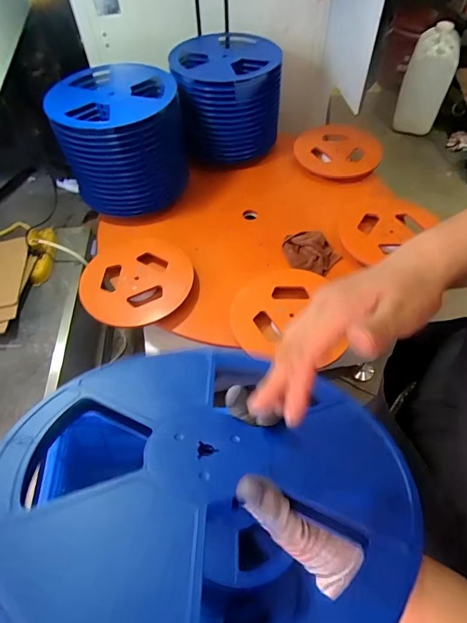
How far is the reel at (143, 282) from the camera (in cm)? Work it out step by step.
Endpoints: (79, 282), (193, 281)
Real size ≈ 28.5 cm
Apparent size = √((193 − 79)² + (282 − 281)²) = 114 px
Focal length ≈ 390 px
Depth = focal length × real size / apparent size = 390 × 28.5 / 114 = 97.5 cm
